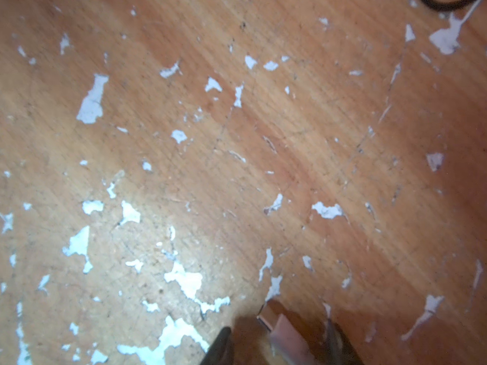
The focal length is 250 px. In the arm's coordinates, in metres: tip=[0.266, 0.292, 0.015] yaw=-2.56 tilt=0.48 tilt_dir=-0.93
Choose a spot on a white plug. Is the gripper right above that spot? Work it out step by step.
White plug: at (285, 336)
Going straight down, the gripper lands at: (282, 335)
Offset right in the picture ~ 0.001 m
Offset up in the picture ~ -0.001 m
Picture right, in the arm's axes = (cos(yaw), sin(yaw)) = (cos(-2.56), sin(-2.56)) = (-0.836, -0.549)
Picture up, in the arm's axes = (-sin(yaw), cos(yaw)) = (0.549, -0.836)
Move = offset right * picture right + offset up * picture up = 0.001 * (-0.836, -0.549) + (-0.001) * (0.549, -0.836) = (-0.001, 0.000) m
Target = tip + move = (0.266, 0.292) + (-0.001, 0.000) = (0.265, 0.292) m
Length of the move = sqrt((-0.001)**2 + 0.000**2) = 0.001 m
Lined up (within 0.02 m)? 0.001 < 0.02, so yes
